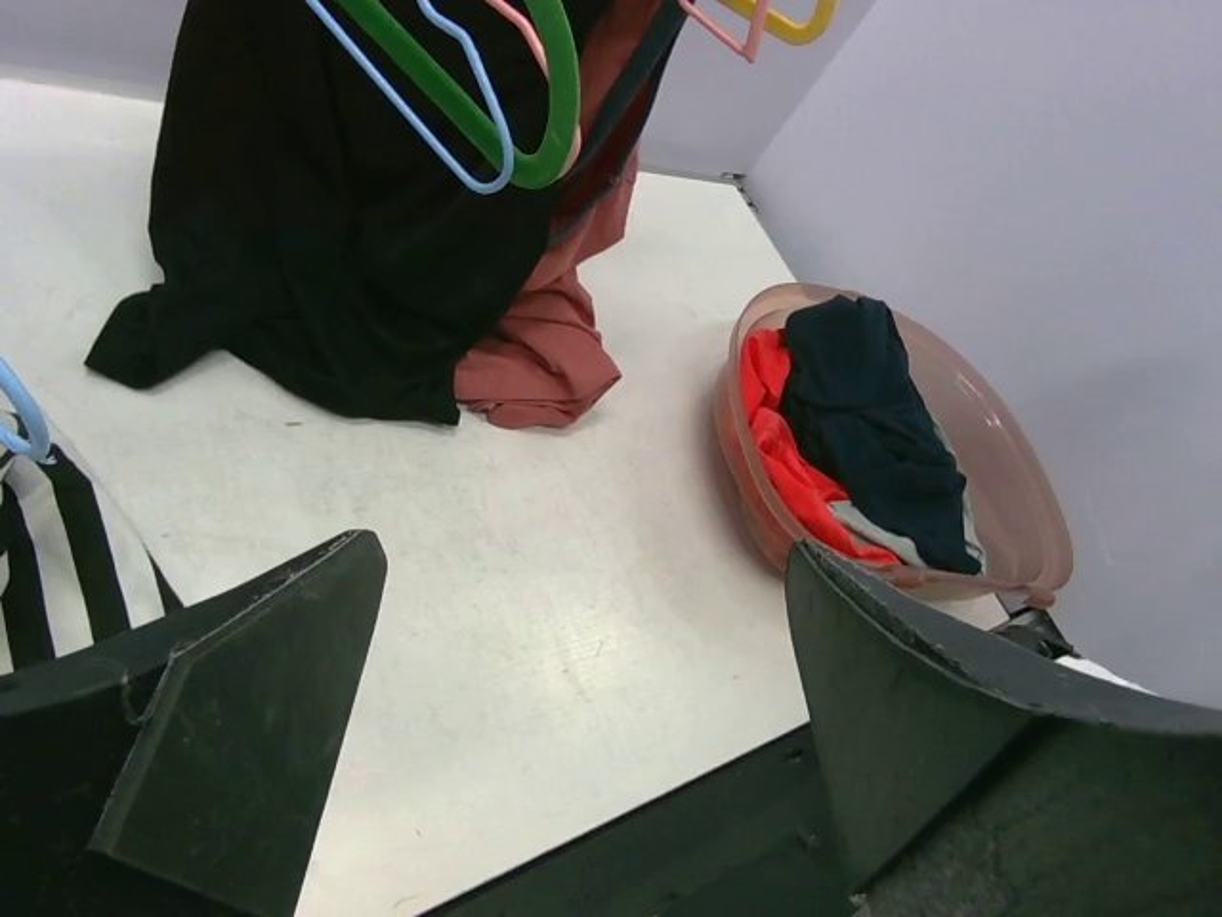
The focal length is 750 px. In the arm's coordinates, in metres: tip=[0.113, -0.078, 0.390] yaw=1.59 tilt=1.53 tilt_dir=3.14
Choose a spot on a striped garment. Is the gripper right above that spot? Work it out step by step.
Striped garment: pixel (83, 581)
Going straight down, the gripper lands at: (289, 850)
Gap right in the picture: about -0.150 m
Gap up in the picture: about 0.127 m
Picture right, in the arm's axes = (cos(yaw), sin(yaw)) = (cos(1.59), sin(1.59)) = (-0.019, 1.000)
Picture up, in the arm's axes = (-sin(yaw), cos(yaw)) = (-1.000, -0.019)
Move = gap right * picture right + gap up * picture up = -0.150 * (-0.019, 1.000) + 0.127 * (-1.000, -0.019) = (-0.124, -0.152) m
Goal = tip + move = (0.113, -0.078) + (-0.124, -0.152) = (-0.011, -0.230) m
Length of the move = sqrt((-0.124)^2 + (-0.152)^2) = 0.196 m
Lined up (within 0.02 m)? 0.196 >= 0.02, so no
